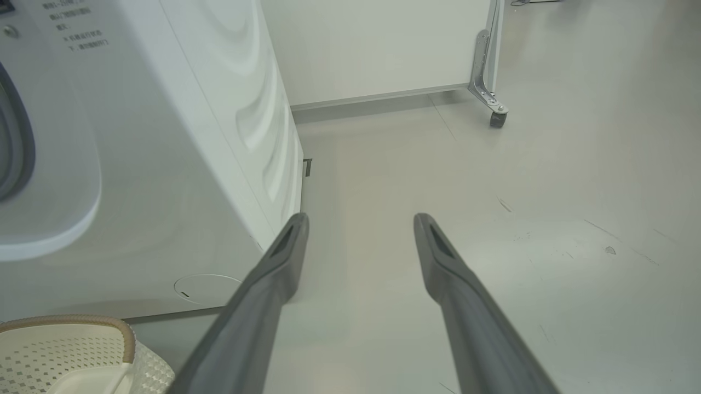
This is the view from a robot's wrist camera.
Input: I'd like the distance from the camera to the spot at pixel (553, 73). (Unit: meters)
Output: 1.033 m
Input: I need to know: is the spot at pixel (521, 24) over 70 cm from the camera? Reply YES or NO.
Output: YES
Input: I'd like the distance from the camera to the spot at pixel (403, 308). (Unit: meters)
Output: 0.461 m
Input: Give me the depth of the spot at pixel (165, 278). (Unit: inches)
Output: 15.2 in
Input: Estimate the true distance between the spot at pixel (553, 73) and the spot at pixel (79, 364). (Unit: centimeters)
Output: 161.2 cm
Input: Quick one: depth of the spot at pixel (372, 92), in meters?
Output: 0.866 m
